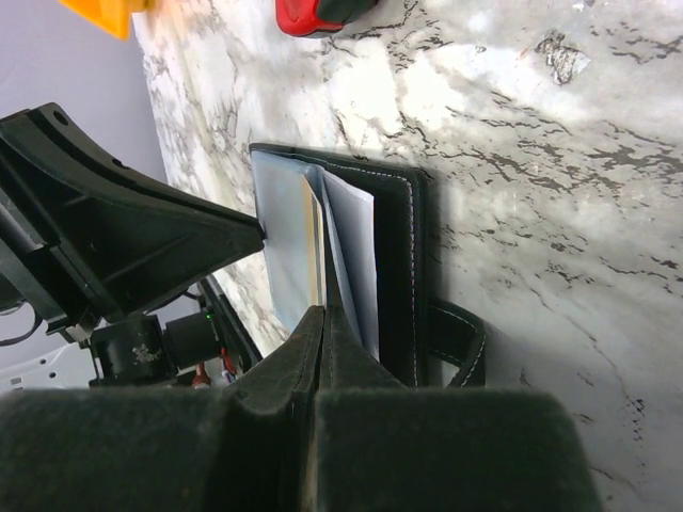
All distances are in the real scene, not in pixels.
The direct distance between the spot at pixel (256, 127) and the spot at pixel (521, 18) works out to eighteen centimetres.
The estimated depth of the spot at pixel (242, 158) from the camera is twenty-eight centimetres.
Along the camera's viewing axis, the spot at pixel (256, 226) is twenty-three centimetres out.
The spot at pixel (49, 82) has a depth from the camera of fifty-six centimetres.
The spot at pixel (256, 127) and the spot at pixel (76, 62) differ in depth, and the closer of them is the spot at pixel (256, 127).
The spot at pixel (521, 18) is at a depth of nine centimetres.
